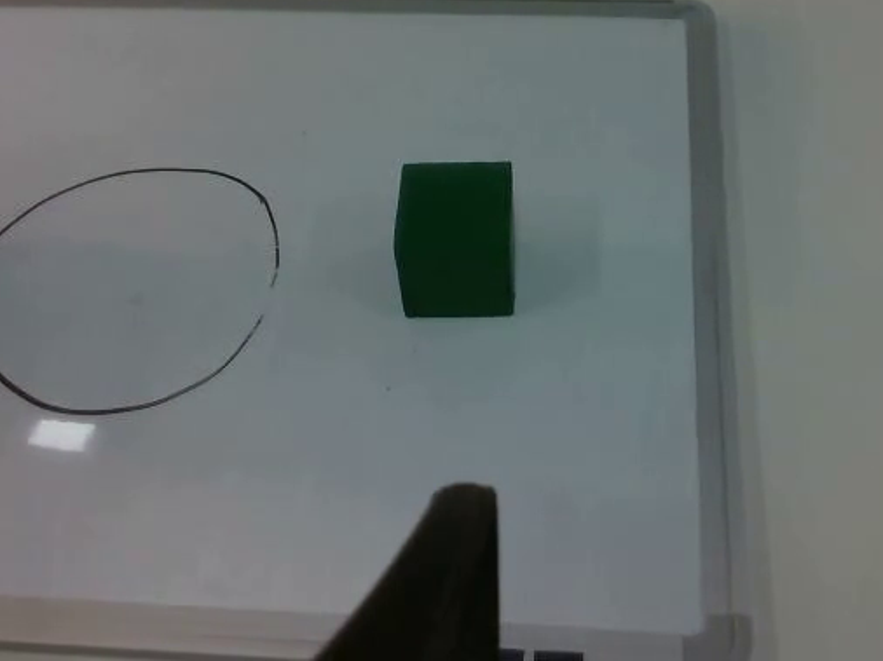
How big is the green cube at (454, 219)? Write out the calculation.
Physical size ≈ 6.7 cm
Endpoints: (454, 163), (454, 316)
Apparent size = 316 - 163 = 153 px
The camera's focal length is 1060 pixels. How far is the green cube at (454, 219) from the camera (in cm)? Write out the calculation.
Depth = focal length · physical size / apparent size = 1060 · 6.7 / 153 = 46.4 cm
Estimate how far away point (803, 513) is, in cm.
40.5
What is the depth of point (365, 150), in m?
0.545
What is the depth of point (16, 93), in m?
0.589
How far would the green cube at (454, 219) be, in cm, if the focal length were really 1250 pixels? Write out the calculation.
Depth = focal length · physical size / apparent size = 1250 · 6.7 / 153 = 54.7 cm
